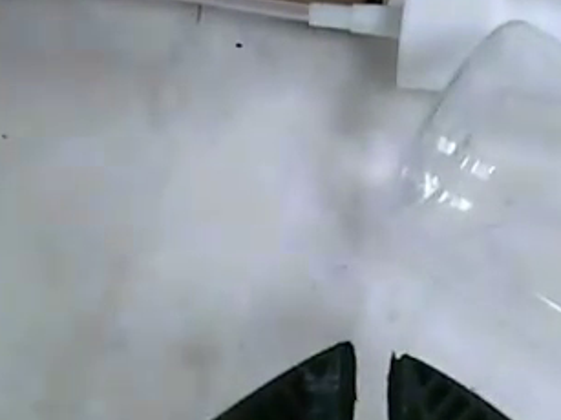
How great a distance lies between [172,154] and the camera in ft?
0.55

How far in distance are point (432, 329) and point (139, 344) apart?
54 millimetres

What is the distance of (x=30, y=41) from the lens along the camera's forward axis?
0.593ft

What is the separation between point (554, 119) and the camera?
0.529ft

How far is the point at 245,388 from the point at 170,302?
2.2cm

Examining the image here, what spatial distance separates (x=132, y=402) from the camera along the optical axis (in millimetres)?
151

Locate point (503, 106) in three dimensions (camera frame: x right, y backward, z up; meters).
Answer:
(0.045, -0.164, 0.021)

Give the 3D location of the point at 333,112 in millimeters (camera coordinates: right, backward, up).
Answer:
(11, -168, 20)

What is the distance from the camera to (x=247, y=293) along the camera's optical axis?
15.6cm

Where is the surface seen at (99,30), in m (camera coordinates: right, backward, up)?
(-0.036, -0.180, 0.036)

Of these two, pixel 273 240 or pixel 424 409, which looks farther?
pixel 273 240

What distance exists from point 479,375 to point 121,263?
70mm

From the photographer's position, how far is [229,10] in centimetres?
17.8

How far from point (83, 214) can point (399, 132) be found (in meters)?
0.06

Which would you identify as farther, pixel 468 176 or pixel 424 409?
pixel 468 176

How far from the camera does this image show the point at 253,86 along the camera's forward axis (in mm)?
172

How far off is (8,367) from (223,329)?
0.127ft

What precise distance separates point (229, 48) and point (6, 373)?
0.249 ft

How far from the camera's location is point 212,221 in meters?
0.16

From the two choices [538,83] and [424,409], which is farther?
[538,83]

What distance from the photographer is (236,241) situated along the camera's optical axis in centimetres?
16.0
